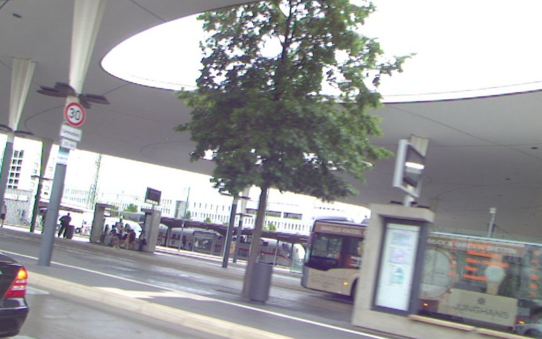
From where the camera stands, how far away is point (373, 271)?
11.4 metres

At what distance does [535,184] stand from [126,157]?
28.7 meters

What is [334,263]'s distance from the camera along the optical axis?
20.0 metres

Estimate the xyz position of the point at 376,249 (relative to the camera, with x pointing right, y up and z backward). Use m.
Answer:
(2.21, -1.63, -11.44)

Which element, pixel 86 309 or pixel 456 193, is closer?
pixel 86 309

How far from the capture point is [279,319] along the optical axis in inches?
410

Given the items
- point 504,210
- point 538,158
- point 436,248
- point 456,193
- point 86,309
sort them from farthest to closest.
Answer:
point 504,210
point 456,193
point 538,158
point 436,248
point 86,309

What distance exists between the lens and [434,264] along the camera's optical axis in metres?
17.9

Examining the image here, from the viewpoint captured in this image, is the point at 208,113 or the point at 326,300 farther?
the point at 326,300

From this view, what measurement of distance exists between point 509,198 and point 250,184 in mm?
24648

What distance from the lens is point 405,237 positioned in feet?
37.4

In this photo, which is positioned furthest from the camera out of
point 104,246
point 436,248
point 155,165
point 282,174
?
point 155,165

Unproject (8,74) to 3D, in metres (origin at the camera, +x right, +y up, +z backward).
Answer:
(-11.44, 3.94, -24.91)

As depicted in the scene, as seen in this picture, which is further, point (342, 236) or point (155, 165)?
point (155, 165)

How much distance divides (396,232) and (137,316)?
558 cm

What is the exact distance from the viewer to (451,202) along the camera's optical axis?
37696mm

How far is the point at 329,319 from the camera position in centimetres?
1203

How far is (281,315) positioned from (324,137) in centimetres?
459

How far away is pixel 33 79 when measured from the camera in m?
25.1

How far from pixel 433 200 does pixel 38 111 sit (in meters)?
25.5

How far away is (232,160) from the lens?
13.1 meters

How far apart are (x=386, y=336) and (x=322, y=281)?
9525 millimetres

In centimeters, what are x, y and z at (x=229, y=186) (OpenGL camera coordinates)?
(-98, -41, -1321)
